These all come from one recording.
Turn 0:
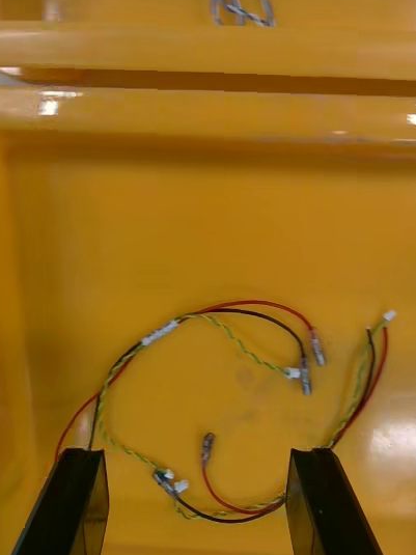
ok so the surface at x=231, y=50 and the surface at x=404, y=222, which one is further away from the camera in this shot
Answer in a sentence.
Between the surface at x=404, y=222 and the surface at x=231, y=50, the one that lies farther from the camera is the surface at x=404, y=222.
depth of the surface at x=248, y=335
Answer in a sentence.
The estimated depth of the surface at x=248, y=335 from the camera is 0.235 m.
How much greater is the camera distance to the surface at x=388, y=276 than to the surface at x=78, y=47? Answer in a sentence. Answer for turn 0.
Behind the surface at x=78, y=47, at a greater camera distance, sits the surface at x=388, y=276, by 0.085 m.
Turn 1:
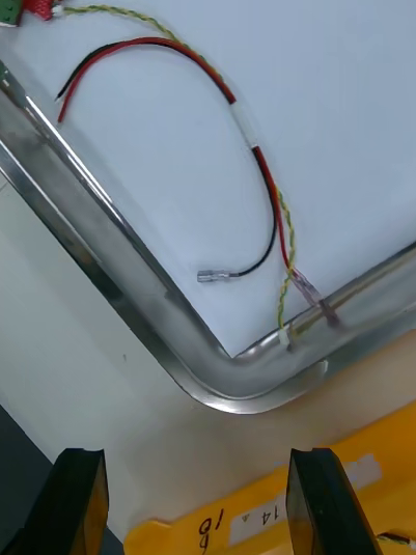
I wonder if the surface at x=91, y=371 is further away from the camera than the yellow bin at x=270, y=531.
yes
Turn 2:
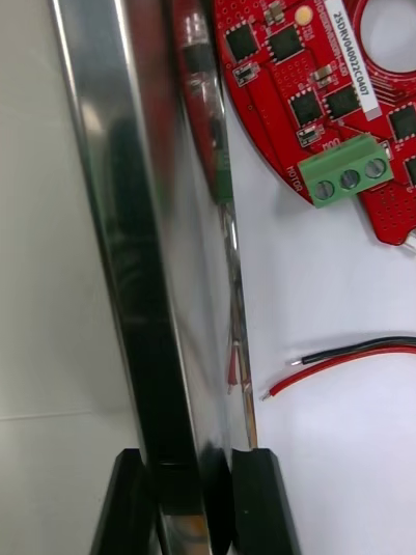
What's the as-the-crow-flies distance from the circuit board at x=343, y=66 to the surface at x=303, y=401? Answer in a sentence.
Between the circuit board at x=343, y=66 and the surface at x=303, y=401, the distance is 0.082 m.
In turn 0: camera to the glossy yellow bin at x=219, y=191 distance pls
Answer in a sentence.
From where the picture was taken, the glossy yellow bin at x=219, y=191 is about 0.211 m away.
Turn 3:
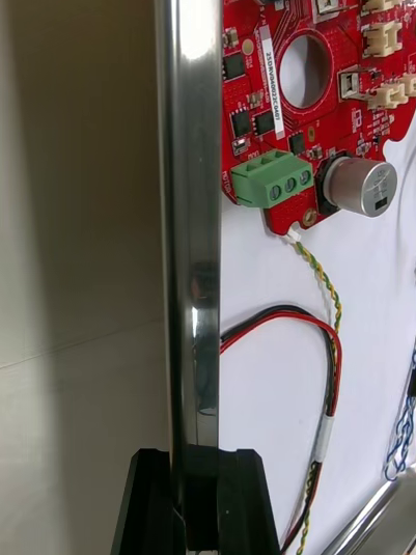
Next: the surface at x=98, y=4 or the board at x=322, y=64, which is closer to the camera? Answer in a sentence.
From the camera's viewpoint, the closer of the surface at x=98, y=4 and the board at x=322, y=64 is the surface at x=98, y=4.
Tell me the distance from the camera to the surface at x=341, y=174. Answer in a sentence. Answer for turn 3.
The surface at x=341, y=174 is at a depth of 0.155 m.
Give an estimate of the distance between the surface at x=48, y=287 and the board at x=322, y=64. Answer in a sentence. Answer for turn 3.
Measured point to point, the surface at x=48, y=287 and the board at x=322, y=64 are 0.124 m apart.
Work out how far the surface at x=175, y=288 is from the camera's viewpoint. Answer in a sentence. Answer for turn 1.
The estimated depth of the surface at x=175, y=288 from the camera is 0.227 m.
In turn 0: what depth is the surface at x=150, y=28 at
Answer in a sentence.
The distance between the lens and the surface at x=150, y=28 is 0.135 m.
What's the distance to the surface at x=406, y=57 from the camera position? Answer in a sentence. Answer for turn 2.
The estimated depth of the surface at x=406, y=57 from the camera is 0.084 m.
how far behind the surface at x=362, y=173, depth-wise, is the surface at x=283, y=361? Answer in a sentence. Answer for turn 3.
The extra depth of the surface at x=283, y=361 over the surface at x=362, y=173 is 0.055 m.
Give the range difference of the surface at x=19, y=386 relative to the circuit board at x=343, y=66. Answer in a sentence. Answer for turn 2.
The surface at x=19, y=386 is farther from the camera than the circuit board at x=343, y=66 by 0.029 m.
